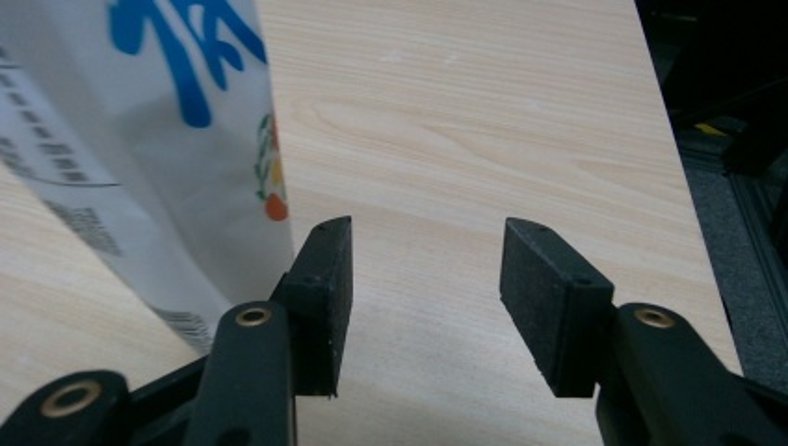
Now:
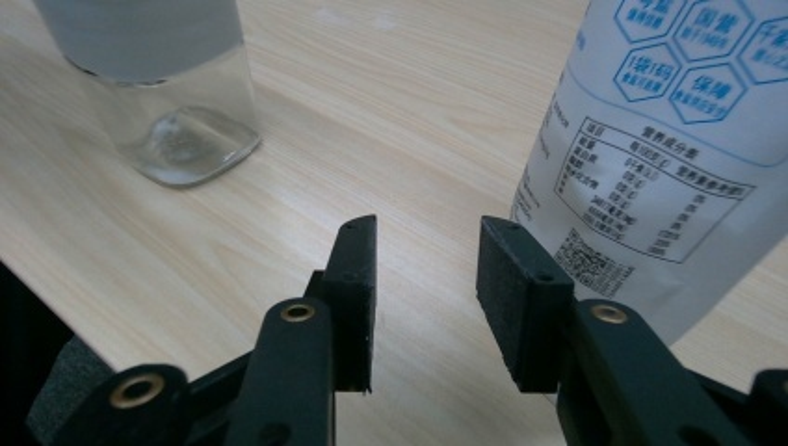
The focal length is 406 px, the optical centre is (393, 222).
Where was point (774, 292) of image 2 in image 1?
[513, 188]
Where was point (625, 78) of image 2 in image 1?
out of view
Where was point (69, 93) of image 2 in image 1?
out of view
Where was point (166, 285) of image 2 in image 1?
out of view
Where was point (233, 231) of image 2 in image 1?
out of view
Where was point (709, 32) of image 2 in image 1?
out of view
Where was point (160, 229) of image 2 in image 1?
out of view
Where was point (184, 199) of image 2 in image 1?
out of view
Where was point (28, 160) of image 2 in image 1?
out of view
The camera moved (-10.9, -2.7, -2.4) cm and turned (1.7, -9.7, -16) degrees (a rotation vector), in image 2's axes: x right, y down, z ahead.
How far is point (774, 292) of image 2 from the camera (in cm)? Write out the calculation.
Same point in image 1: (513, 188)
Lens distortion: small
With the camera's turn undone = (513, 188) rotated by (-1.7, 9.7, 16) degrees = (595, 245)
Parallax in x = 595 - 774 = -179 px
Pixels from centre = 595 - 393 = 202 px
Depth = (focal length * move right - pixels from centre * move ahead) / parallax = (406 * (-10.9) - 202 * (-2.4)) / (-179) = (-4425.4 - (-484.8)) / (-179) = -3940.6 / (-179) = 22.0 cm
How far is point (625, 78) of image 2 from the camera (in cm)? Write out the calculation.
Same point in image 1: out of view, so can't triangulate
Depth by eye ~ 9.3 cm
